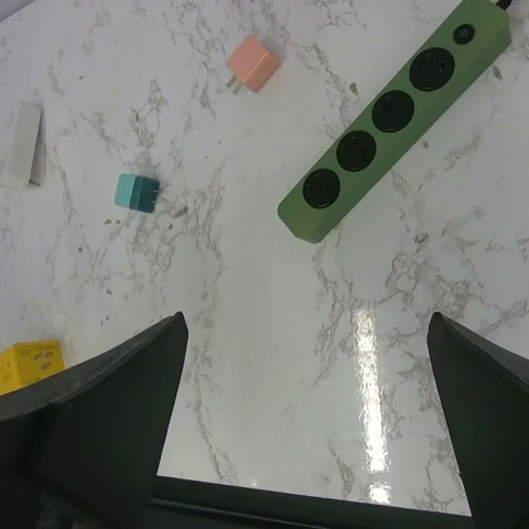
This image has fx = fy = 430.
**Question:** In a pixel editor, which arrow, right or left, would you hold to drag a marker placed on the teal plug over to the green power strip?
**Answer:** right

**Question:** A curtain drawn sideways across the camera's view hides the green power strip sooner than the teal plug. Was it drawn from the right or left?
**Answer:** right

